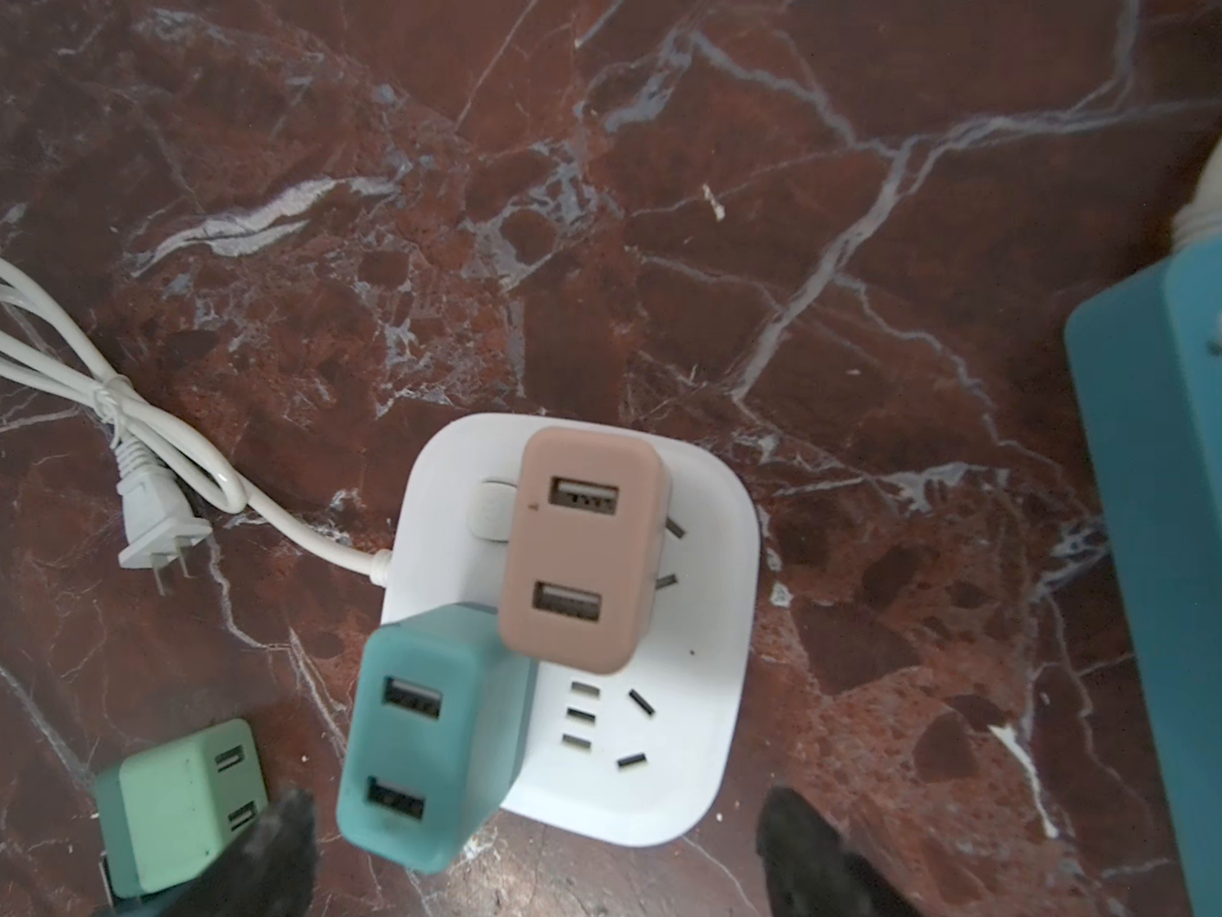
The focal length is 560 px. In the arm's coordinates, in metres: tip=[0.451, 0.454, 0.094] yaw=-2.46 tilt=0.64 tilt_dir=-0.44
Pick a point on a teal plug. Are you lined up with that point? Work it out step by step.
Teal plug: pixel (432, 764)
Where the gripper would land if lowered straight down: (584, 724)
Offset right in the image ~ -0.018 m
Offset up in the image ~ 0.004 m
Image right, in the arm's axes = (cos(yaw), sin(yaw)) = (cos(-2.46), sin(-2.46)) = (-0.777, -0.630)
Image up, in the arm's axes = (-sin(yaw), cos(yaw)) = (0.630, -0.777)
Move = offset right * image right + offset up * image up = -0.018 * (-0.777, -0.630) + 0.004 * (0.630, -0.777) = (0.017, 0.008) m
Goal = tip + move = (0.451, 0.454) + (0.017, 0.008) = (0.468, 0.462) m
Length of the move = sqrt(0.017**2 + 0.008**2) = 0.019 m
Lined up (within 0.02 m)? 0.019 < 0.02, so yes
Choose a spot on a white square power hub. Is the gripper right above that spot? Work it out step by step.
White square power hub: pixel (629, 733)
Where the gripper would land if lowered straight down: (584, 724)
Offset right in the image ~ 0.012 m
Offset up in the image ~ -0.002 m
Image right, in the arm's axes = (cos(yaw), sin(yaw)) = (cos(-2.46), sin(-2.46)) = (-0.777, -0.630)
Image up, in the arm's axes = (-sin(yaw), cos(yaw)) = (0.630, -0.777)
Move = offset right * image right + offset up * image up = 0.012 * (-0.777, -0.630) + (-0.002) * (0.630, -0.777) = (-0.011, -0.006) m
Goal = tip + move = (0.451, 0.454) + (-0.011, -0.006) = (0.440, 0.448) m
Length of the move = sqrt((-0.011)**2 + (-0.006)**2) = 0.013 m
Lined up (within 0.02 m)? 0.013 < 0.02, so yes
